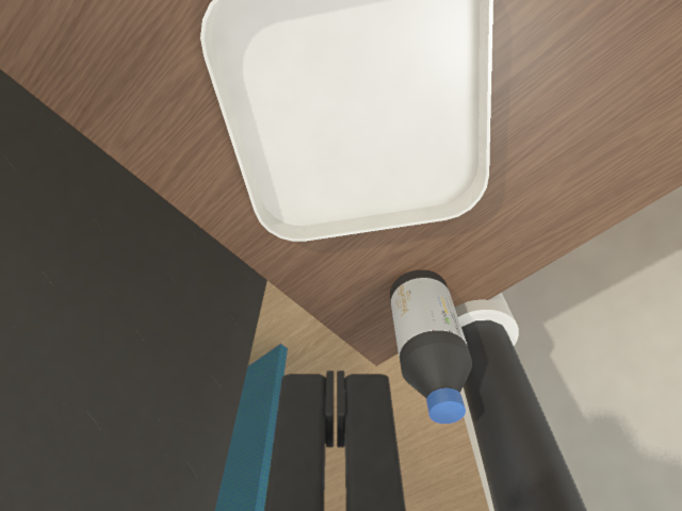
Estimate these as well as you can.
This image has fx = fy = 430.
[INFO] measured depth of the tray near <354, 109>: 36.4 centimeters
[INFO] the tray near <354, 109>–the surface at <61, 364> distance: 51.0 centimeters
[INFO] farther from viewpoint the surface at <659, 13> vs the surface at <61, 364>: The surface at <61, 364>
